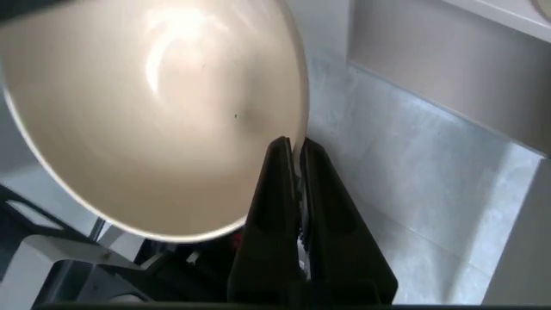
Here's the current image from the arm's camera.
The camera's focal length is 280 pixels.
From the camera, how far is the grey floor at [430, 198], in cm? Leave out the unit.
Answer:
61.3
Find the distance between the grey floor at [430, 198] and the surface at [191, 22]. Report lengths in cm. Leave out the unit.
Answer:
61.6
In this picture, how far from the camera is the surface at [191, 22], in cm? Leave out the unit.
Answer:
17.4
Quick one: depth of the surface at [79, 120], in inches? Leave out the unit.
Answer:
6.9
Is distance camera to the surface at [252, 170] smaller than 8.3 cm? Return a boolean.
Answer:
False
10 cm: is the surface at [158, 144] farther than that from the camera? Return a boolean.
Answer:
True
